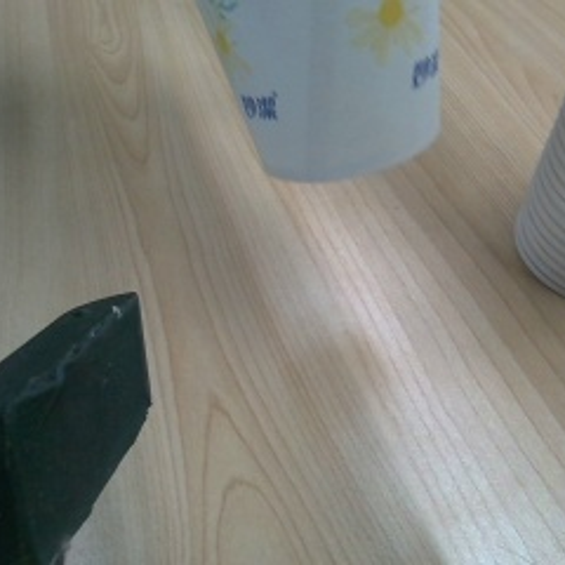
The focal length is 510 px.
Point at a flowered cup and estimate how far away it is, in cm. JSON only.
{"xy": [335, 81], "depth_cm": 11.7}
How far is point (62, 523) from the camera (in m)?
0.07
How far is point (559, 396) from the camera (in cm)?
18.5
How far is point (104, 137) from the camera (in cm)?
27.3
